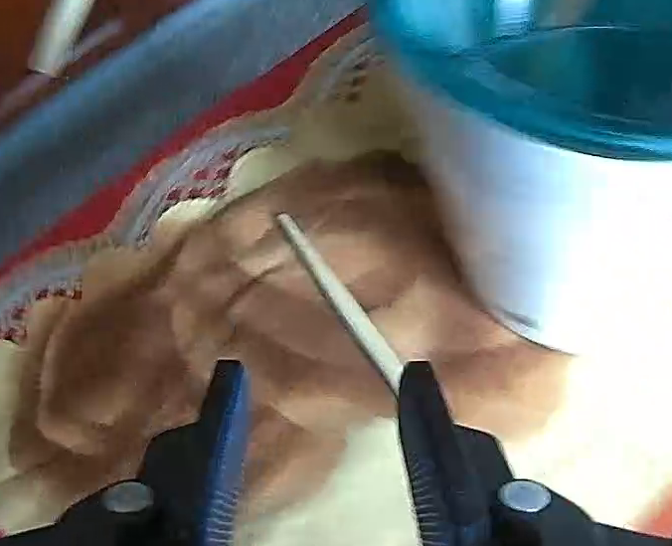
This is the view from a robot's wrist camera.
Q: please estimate depth for the cup at [594, 137]
(in cm)
A: around 9.1 centimeters
Q: Tell me how far into the scene the surface at [322, 352] sits, measured from the camera. (in cm)
A: around 20.7 centimeters
Q: What's nearer the camera in this picture, the surface at [77, 399] or the surface at [334, 74]?
A: the surface at [77, 399]
